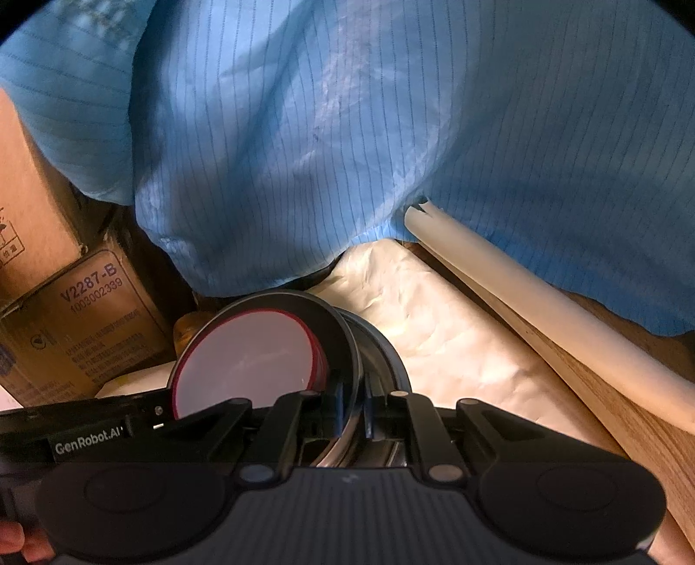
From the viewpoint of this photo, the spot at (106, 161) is 0.086 metres away.
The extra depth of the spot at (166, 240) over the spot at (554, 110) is 0.062 metres.
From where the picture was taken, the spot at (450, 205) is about 0.179 metres away.
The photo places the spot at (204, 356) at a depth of 0.165 metres.
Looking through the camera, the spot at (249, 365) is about 0.155 metres away.
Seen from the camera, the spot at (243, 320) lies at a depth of 0.169 metres.
